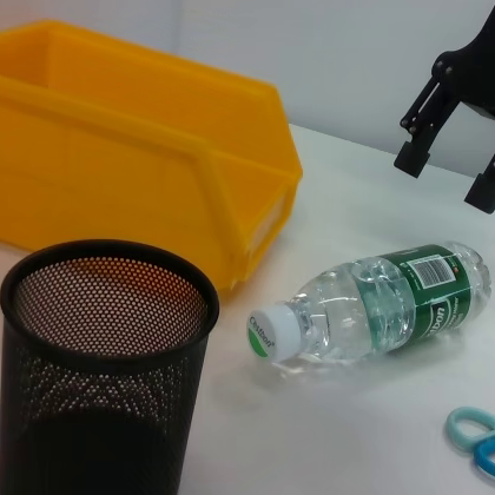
Q: check: width of the white cap < 73 mm? (Y/N)
A: Y
Q: Give me the range from the camera to the yellow trash can. In millimetres, please.
A: 415
Q: How distant is the white cap at x=274, y=332 from the yellow trash can at x=80, y=133? In millimetres, please.
A: 160
Q: Between the white cap and the pen holder, which is nearer the lens?
A: pen holder
